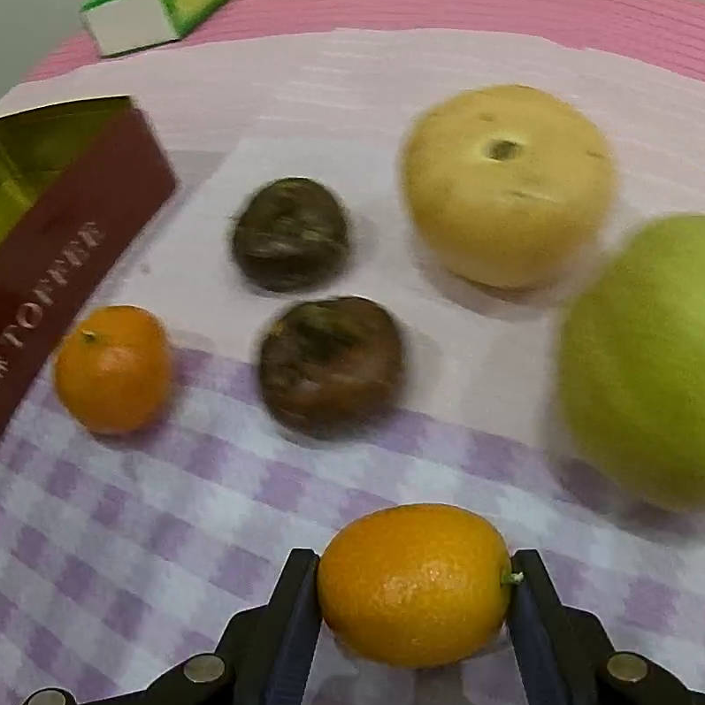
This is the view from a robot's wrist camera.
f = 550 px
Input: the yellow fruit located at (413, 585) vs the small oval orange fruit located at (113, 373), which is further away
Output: The small oval orange fruit
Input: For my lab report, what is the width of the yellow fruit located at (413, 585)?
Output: 3.8 cm
